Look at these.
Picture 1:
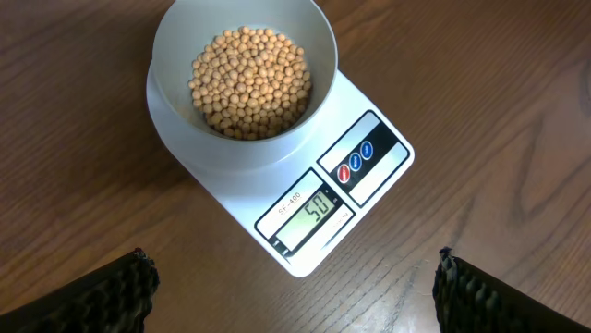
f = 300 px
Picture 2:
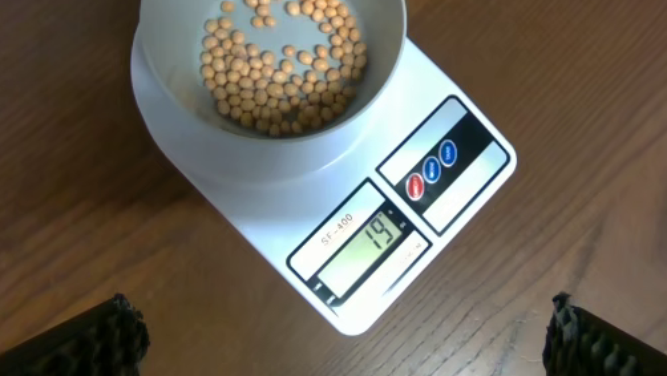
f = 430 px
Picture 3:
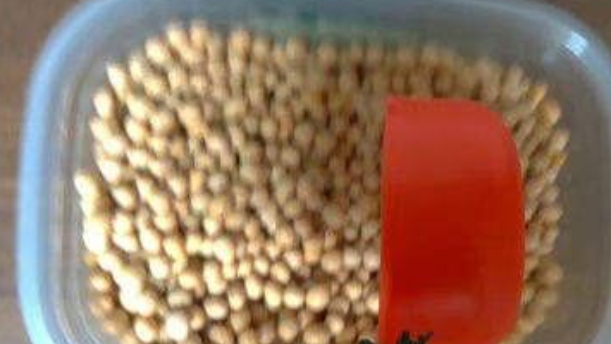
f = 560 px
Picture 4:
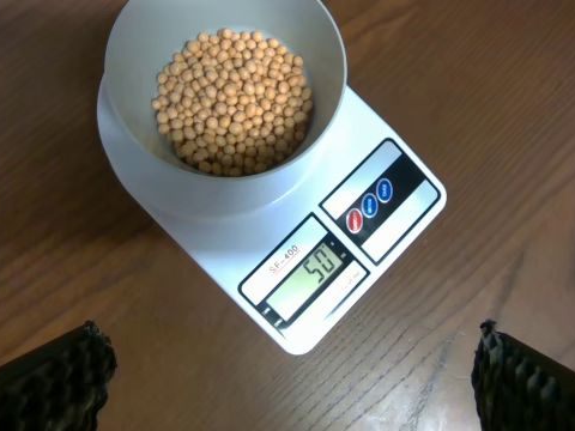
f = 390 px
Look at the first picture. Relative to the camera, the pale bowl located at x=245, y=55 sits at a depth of 0.231 m.
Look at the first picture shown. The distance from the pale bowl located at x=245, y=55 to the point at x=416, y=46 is 0.177 m.
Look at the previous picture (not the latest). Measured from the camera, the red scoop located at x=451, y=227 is 0.108 m away.
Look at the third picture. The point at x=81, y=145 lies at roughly 0.145 m from the camera.
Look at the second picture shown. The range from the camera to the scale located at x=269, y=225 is 0.241 m.
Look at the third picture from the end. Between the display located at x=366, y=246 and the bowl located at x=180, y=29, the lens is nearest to the bowl.
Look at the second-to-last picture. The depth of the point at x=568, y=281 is 0.161 m.
